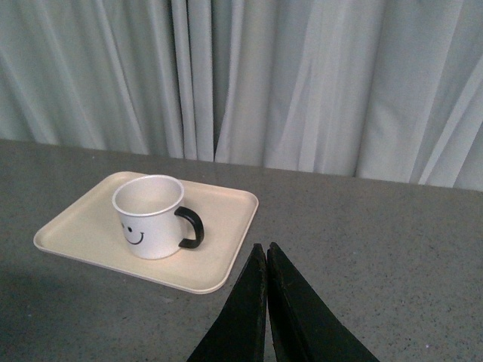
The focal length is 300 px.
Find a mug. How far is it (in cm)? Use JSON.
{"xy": [147, 217], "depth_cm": 36.4}
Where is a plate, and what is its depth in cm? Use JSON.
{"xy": [84, 227], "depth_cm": 47.9}
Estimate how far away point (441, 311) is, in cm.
34.6
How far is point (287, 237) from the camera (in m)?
0.456
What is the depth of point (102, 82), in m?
0.630
